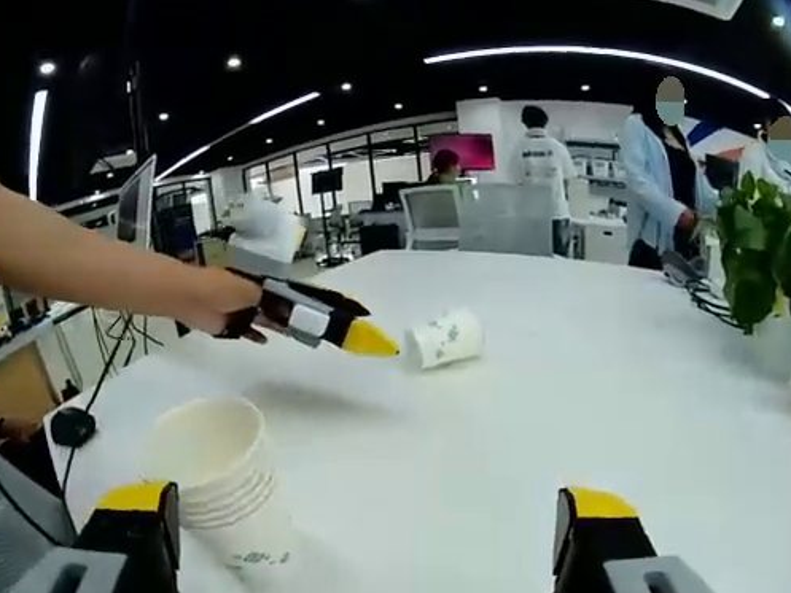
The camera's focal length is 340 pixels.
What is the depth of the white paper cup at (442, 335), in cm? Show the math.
Physical size ≈ 5.5 cm
Edges: (438, 318), (450, 362)
Apparent size = √((450 − 438)² + (362 − 318)²) = 46 px
Depth = focal length × physical size / apparent size = 340 × 5.5 / 46 = 40.7 cm
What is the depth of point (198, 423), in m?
0.177
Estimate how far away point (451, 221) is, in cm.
211.9
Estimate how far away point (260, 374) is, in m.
0.451
